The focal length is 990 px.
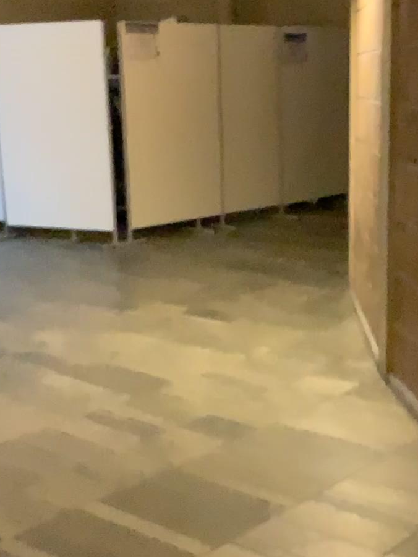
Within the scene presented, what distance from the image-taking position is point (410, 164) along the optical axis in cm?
437

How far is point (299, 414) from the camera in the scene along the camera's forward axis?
4.32 meters

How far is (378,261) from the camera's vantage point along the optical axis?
4940 mm

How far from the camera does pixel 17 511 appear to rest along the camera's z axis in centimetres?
345

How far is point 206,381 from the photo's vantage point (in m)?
4.75

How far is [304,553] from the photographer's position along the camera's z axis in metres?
3.08

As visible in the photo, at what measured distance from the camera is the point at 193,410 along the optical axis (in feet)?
14.4

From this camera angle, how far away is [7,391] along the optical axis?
4.70 m

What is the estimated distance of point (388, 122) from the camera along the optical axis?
15.6 feet
